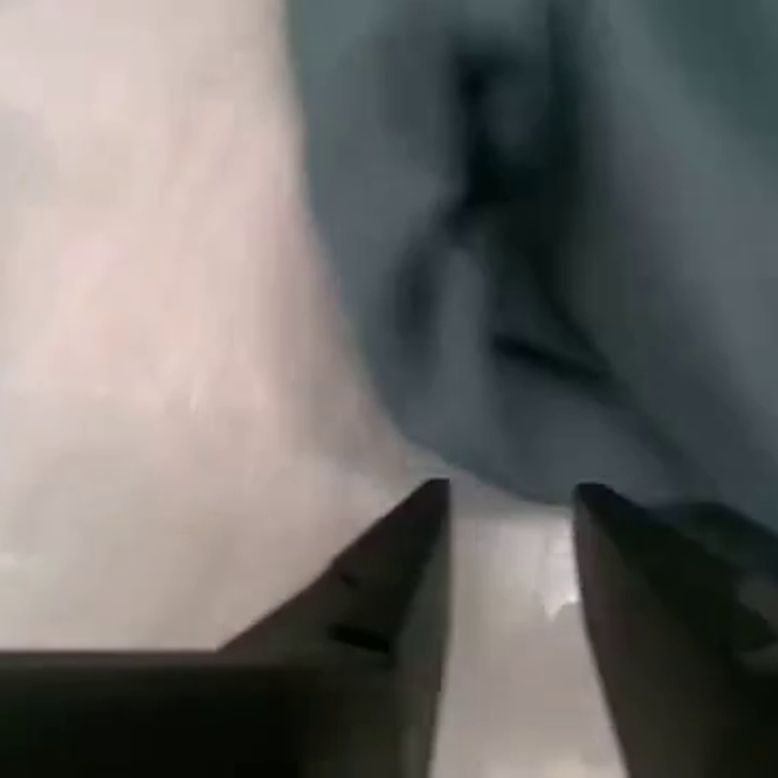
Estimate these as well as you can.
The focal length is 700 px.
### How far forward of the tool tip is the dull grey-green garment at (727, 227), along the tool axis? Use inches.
2

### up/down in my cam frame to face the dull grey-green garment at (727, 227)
up

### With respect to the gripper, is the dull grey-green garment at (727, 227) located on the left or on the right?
right

